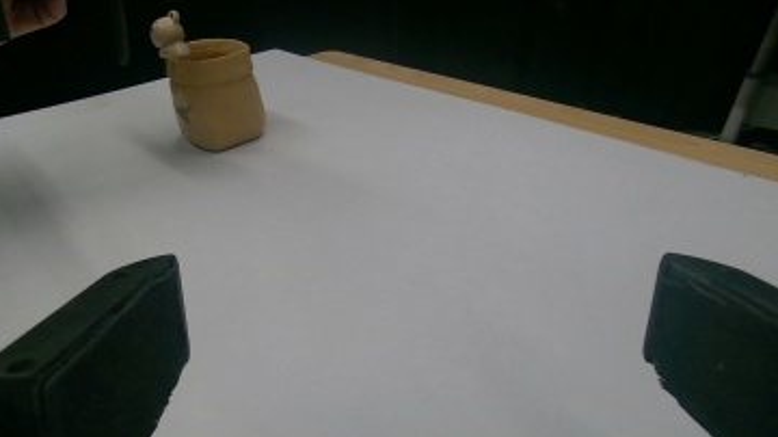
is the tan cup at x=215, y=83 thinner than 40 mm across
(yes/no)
no
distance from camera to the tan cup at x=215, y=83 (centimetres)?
38.0
